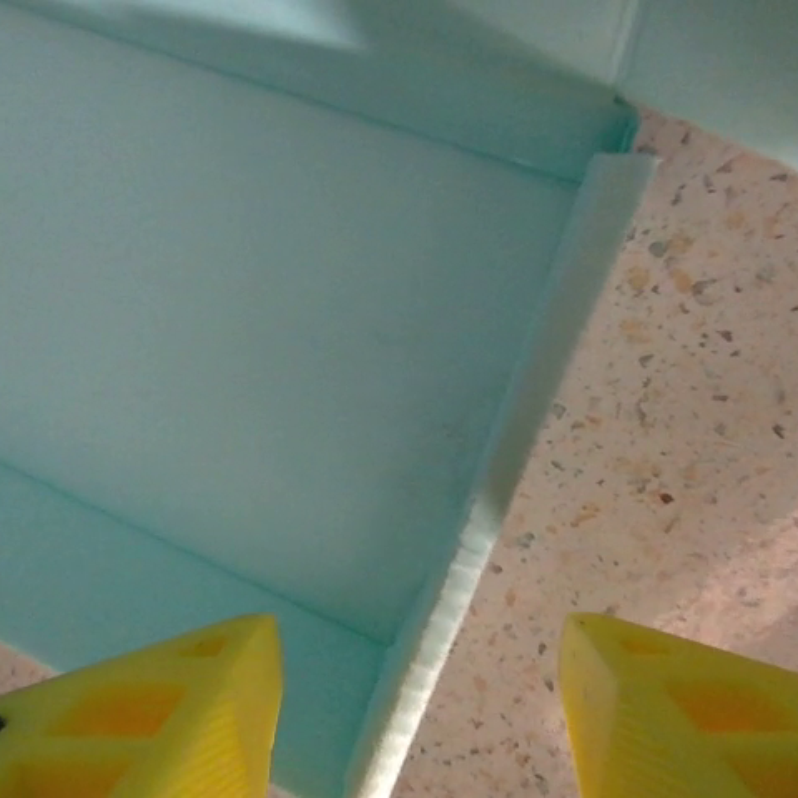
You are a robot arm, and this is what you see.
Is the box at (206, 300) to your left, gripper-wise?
Yes.

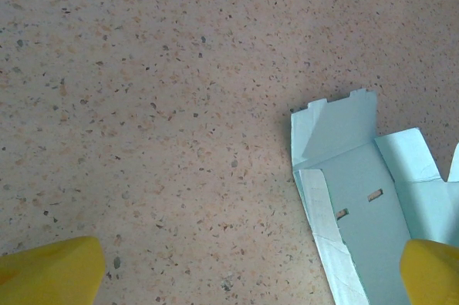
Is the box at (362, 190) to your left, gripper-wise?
No.

